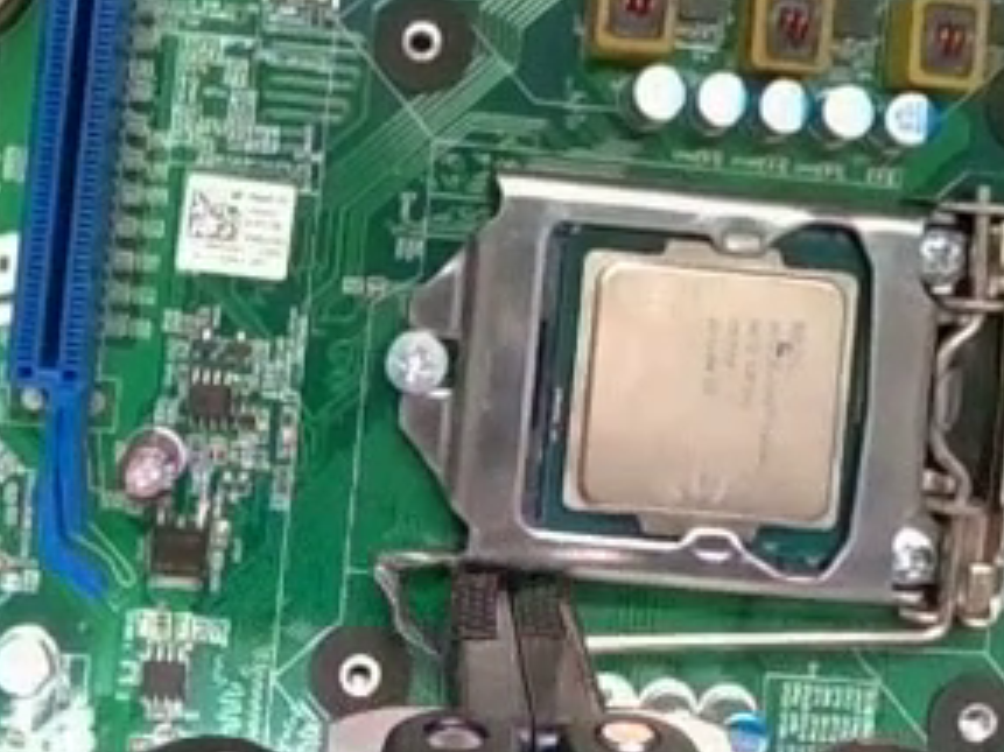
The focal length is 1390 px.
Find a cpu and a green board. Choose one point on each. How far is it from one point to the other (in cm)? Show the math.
Cpu: pixel (722, 376), depth ≈ 16.1 cm
Green board: pixel (246, 355), depth ≈ 16.4 cm
Gap in the image plane ≈ 5.6 cm
Depth gap = 16.4 - 16.1 = 0.3 cm
Straight-line distance = √(gap in the image plane² + depth gap²) = √(5.6² + 0.3²) = 5.6 cm
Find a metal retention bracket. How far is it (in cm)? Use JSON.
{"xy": [488, 355], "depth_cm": 16.2}
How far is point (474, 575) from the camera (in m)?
0.16
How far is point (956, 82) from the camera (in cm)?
16.2
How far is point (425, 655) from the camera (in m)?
0.16
